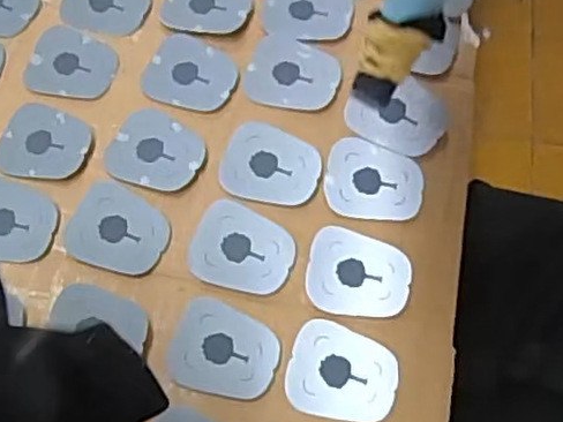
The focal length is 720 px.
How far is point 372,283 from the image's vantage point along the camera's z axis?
285 mm

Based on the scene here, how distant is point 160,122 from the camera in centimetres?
29.7

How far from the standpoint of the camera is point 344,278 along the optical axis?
0.28m

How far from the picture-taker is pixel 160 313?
0.27 m

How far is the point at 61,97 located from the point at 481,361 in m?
0.25

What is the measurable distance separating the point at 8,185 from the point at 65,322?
0.06 m

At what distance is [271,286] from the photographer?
10.93 inches

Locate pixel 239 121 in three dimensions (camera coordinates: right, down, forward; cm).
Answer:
(-1.8, -3.7, 30.2)

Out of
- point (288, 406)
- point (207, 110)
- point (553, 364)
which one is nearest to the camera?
point (288, 406)

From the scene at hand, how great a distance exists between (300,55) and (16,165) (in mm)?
131

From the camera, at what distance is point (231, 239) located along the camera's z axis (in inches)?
11.15

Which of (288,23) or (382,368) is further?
(288,23)

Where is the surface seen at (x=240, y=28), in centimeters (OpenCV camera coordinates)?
(-1.8, -8.0, 31.9)

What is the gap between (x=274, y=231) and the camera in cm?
28.6

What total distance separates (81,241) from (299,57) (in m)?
0.12

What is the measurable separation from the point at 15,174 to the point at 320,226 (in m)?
0.12

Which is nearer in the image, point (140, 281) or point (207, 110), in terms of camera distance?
point (140, 281)

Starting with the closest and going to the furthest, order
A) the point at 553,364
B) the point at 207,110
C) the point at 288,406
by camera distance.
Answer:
1. the point at 288,406
2. the point at 207,110
3. the point at 553,364

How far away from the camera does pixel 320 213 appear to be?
29.3 centimetres

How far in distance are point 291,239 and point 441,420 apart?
3.31 inches

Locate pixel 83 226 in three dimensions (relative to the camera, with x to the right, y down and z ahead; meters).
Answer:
(-0.078, 0.006, 0.277)

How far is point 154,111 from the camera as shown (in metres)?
0.30

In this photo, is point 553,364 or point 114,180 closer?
point 114,180
